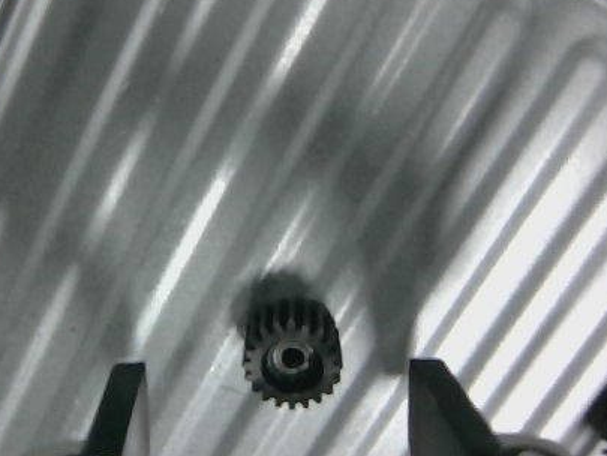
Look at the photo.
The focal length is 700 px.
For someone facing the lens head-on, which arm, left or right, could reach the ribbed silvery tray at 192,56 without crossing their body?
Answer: right
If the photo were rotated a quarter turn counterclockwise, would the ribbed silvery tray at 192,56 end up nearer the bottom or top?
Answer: bottom
